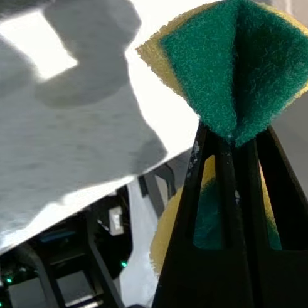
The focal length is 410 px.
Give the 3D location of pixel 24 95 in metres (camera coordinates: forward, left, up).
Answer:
(0.189, 0.058, 0.027)

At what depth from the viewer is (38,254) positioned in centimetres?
84.5

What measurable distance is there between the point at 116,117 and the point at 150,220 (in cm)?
79.2

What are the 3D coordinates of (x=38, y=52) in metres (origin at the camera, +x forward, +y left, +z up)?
(0.187, 0.052, 0.046)

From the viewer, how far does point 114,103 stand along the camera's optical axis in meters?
0.210

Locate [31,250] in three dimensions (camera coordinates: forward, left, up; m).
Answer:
(0.849, 0.246, -0.194)

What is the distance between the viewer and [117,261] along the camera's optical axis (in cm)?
97.3

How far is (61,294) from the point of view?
780mm

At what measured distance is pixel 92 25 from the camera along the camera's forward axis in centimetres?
19.5

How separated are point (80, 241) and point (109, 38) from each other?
732mm

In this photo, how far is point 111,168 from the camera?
0.217 m

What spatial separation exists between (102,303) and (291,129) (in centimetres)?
47.7

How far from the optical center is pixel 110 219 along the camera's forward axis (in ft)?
3.245

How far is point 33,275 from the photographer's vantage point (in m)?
0.911

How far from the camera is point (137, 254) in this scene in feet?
3.189

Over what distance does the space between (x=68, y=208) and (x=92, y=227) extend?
704 mm

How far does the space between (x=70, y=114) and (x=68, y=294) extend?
2.172 feet
